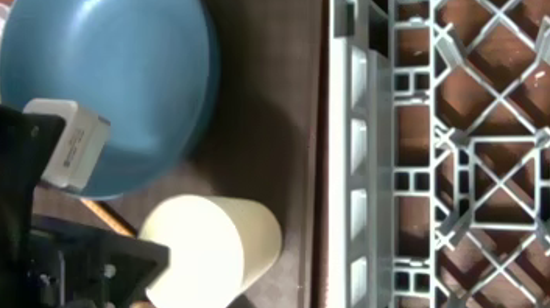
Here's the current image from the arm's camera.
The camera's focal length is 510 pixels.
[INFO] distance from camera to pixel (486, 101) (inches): 12.4
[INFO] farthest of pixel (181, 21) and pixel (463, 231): pixel (181, 21)
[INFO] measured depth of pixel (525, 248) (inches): 11.7
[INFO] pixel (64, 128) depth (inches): 10.5
